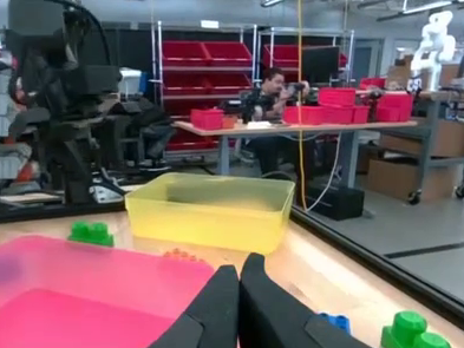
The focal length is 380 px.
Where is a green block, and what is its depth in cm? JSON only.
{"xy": [409, 342], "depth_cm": 32.6}
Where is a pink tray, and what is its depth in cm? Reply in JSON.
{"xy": [54, 299], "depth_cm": 44.7}
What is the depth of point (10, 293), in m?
0.442
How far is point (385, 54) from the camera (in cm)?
482.3
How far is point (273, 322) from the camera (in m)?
0.070
